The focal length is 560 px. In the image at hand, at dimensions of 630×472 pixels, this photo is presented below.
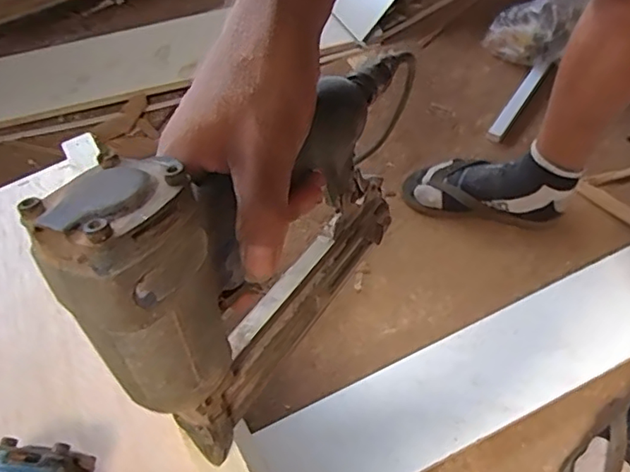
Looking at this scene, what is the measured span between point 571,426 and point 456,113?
1.785ft

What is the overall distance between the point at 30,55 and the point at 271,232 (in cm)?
120.7

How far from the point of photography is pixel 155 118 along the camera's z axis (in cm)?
114.6

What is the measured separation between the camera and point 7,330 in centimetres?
38.2

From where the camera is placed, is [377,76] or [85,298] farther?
[377,76]

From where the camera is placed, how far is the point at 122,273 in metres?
0.184

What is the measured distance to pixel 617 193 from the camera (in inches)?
34.26

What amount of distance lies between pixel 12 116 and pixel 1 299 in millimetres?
864

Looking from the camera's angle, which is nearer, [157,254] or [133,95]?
[157,254]

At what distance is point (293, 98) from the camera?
0.806 ft

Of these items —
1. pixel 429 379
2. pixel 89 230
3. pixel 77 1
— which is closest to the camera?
pixel 89 230

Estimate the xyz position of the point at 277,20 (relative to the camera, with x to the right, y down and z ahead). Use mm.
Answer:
(-16, -93, 241)

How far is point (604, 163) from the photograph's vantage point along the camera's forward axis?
36.38 inches

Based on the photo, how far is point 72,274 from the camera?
7.35 inches

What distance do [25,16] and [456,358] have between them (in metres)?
1.163

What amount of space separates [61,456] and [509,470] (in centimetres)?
53.6

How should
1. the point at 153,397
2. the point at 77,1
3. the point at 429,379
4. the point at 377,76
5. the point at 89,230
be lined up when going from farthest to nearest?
the point at 77,1
the point at 429,379
the point at 377,76
the point at 153,397
the point at 89,230

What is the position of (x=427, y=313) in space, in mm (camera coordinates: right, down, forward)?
(157, 109, 778)

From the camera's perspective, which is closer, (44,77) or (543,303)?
(543,303)

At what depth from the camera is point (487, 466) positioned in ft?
2.163

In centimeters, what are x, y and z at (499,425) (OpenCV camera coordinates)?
(22.0, 22.7, 66.8)

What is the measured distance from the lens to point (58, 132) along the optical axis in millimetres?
1108

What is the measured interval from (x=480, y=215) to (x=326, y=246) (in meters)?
0.562
